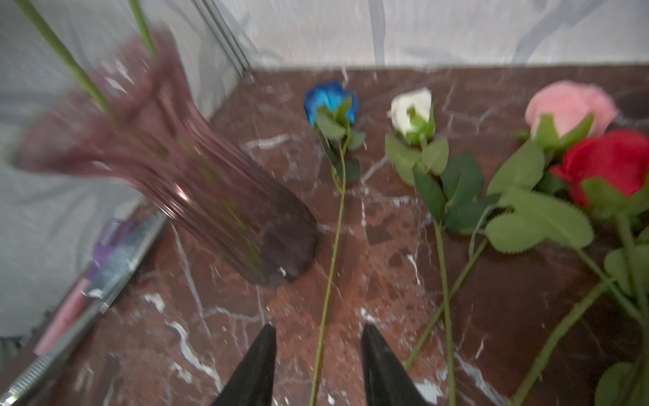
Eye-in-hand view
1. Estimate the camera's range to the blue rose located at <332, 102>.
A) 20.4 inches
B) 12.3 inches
B
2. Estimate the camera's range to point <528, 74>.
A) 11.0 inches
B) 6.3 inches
A
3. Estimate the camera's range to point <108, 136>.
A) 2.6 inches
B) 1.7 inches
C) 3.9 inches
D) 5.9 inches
C
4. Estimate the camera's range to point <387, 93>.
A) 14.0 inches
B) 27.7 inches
A
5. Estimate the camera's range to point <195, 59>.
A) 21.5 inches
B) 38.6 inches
A
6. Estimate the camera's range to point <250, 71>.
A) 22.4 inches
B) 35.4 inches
A
